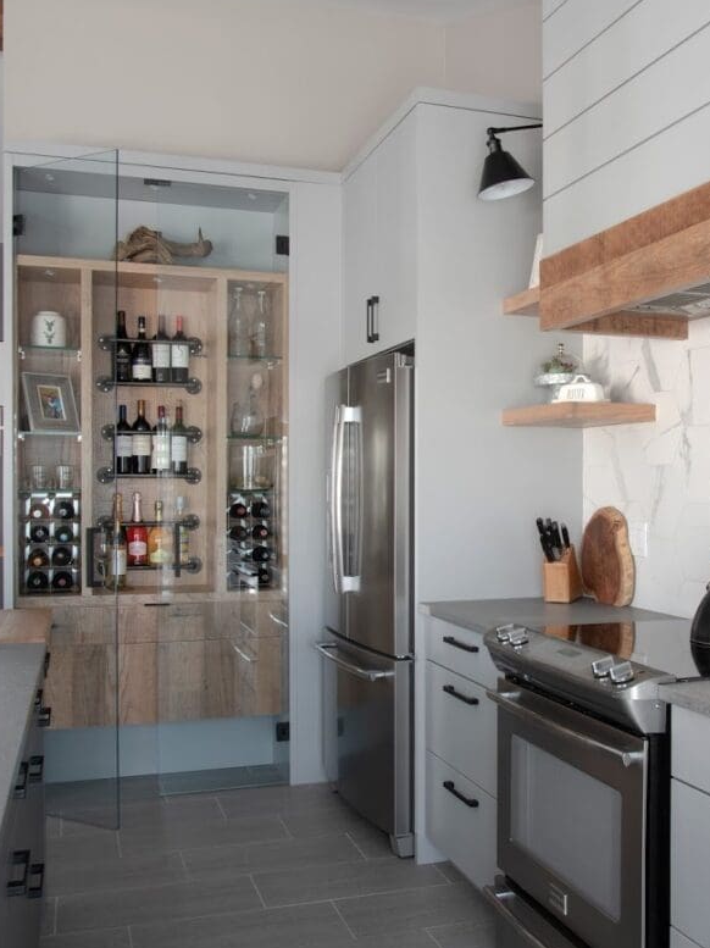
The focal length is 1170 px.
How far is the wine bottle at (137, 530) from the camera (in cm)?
465.6
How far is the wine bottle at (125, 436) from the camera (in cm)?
460.9
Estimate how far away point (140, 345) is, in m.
4.645
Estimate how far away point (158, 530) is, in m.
4.672
